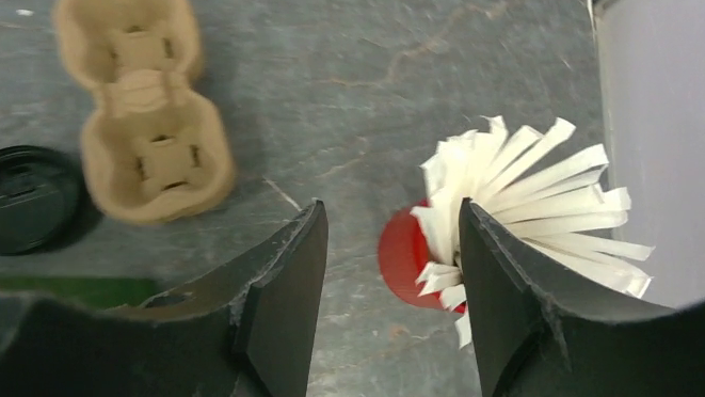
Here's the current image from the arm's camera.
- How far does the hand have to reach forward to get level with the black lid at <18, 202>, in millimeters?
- 135 mm
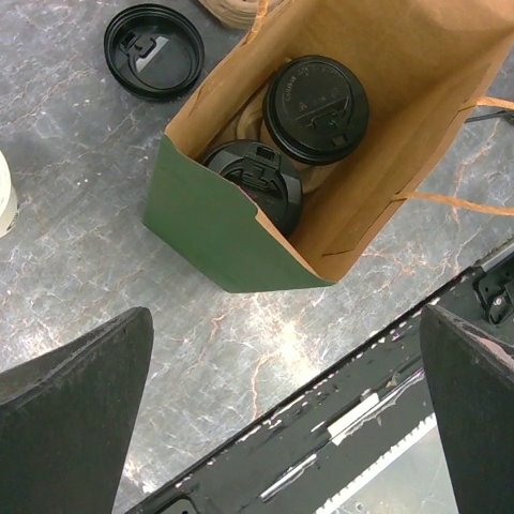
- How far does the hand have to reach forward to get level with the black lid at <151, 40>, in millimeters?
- 372 mm
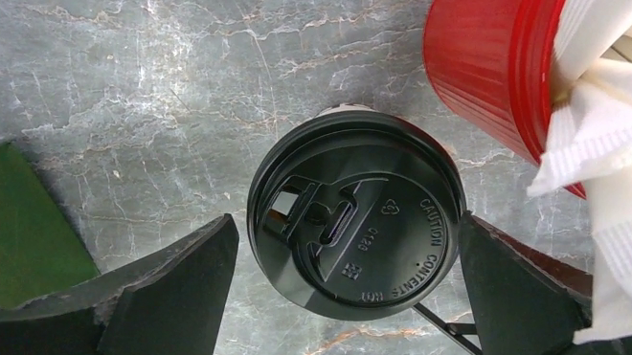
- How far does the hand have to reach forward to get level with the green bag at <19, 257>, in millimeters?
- 27 mm
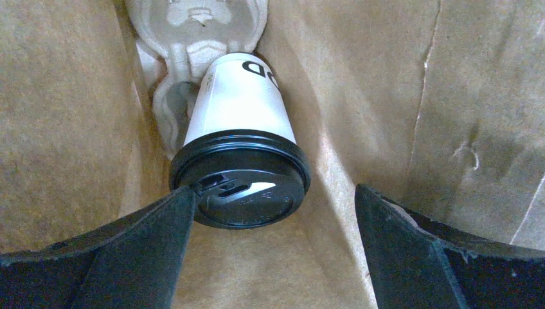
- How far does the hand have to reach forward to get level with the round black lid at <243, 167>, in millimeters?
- 5 mm
